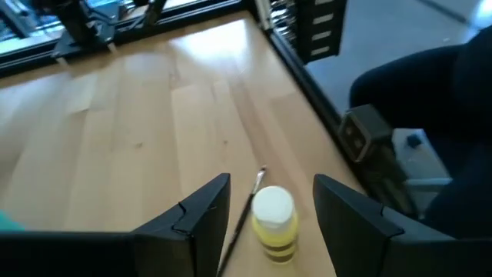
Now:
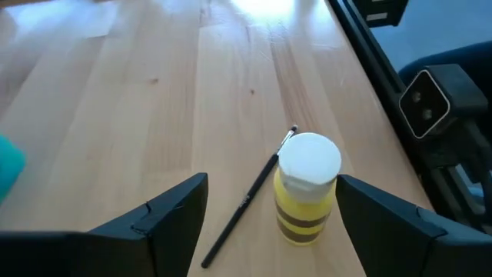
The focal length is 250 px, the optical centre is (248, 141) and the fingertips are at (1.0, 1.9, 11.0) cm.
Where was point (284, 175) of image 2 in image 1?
[258, 220]
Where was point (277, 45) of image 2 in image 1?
[239, 98]
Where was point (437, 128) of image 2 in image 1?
[365, 153]
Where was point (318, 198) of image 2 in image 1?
[286, 230]
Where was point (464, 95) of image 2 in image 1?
[376, 128]
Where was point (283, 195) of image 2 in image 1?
[261, 232]
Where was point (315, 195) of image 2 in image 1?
[283, 228]
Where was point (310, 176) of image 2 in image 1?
[276, 217]
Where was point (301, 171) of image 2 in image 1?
[269, 216]
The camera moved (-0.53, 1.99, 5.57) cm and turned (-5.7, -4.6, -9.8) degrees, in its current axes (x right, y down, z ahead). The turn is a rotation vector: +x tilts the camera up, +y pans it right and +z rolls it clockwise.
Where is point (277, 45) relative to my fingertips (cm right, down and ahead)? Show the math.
In image 1: (239, 98)
Lens distortion: small
Without the rotation = (239, 98) rotated by (5.7, 4.6, 9.8) degrees = (269, 73)
Parallax in y = 73 - 45 = 28 px
Pixels from centre = 73 - 141 = -68 px
Depth = (focal length · move down - pixels from centre · move ahead) / parallax = (250 · 1.99 - (-68) · 5.57) / 28 = (497.5 - (-378.76)) / 28 = 876.26 / 28 = 31.3 cm
Right of the camera = (x - centre x) · depth / focal length = (277 - 248) · 31.3 / 250 = 3.6 cm
Down from the camera = (y - centre y) · depth / focal length = (45 - 141) · 31.3 / 250 = -12.0 cm
Offset = (right, down, depth) - fingertips = (3.6, -12.0, 31.3) - (1.0, 1.9, 11.0) = (2.6, -13.9, 20.3) cm
Would closing now pinch that exact spot? no
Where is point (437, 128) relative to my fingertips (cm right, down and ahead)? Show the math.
In image 1: (365, 153)
Lens distortion: small
Without the rotation = (365, 153) rotated by (5.7, 4.6, 9.8) degrees = (388, 150)
Parallax in x = 388 - 437 = -49 px
Pixels from centre = 388 - 248 = 140 px
Depth = (focal length · move right - pixels from centre · move ahead) / parallax = (250 · (-0.53) - 140 · 5.57) / (-49) = (-132.5 - 779.8) / (-49) = -912.3 / (-49) = 18.6 cm
Right of the camera ≈ 14.2 cm
Down from the camera ≈ -0.9 cm
Offset = (right, down, depth) - fingertips = (14.2, -0.9, 18.6) - (1.0, 1.9, 11.0) = (13.2, -2.8, 7.6) cm
Would closing now pinch that exact spot? no
